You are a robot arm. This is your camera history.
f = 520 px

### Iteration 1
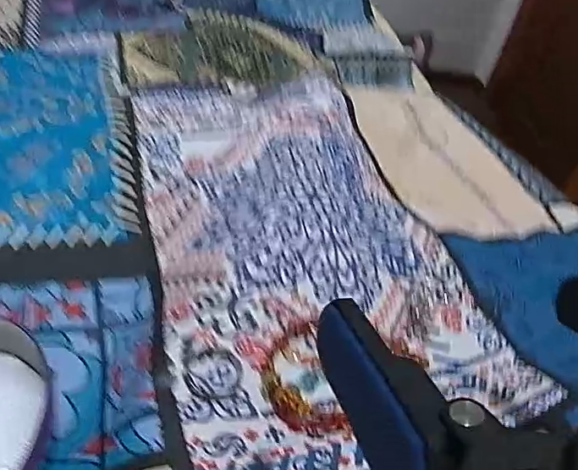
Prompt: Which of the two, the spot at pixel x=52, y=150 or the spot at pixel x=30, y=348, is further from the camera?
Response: the spot at pixel x=52, y=150

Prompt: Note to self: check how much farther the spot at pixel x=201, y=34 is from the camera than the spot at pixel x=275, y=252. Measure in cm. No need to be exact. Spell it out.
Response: twenty-six centimetres

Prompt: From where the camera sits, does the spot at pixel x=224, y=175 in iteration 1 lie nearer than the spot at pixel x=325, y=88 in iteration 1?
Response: yes

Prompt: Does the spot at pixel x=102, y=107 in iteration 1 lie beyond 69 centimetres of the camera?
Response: no


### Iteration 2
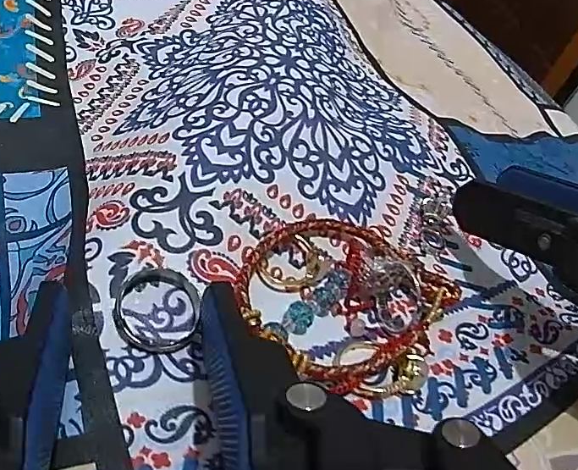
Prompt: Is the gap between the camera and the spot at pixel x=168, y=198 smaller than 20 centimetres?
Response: yes

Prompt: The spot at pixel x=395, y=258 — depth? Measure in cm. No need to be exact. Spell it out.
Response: seventeen centimetres

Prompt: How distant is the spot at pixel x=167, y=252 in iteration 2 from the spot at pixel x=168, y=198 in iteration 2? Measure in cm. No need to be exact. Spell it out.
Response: two centimetres

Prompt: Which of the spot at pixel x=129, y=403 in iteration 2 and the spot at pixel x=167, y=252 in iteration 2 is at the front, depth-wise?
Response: the spot at pixel x=129, y=403 in iteration 2

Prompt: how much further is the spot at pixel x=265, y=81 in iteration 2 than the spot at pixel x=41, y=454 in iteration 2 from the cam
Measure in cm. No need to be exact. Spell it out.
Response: eleven centimetres

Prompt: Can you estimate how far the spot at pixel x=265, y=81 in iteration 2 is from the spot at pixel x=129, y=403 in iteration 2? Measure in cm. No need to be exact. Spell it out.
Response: twelve centimetres

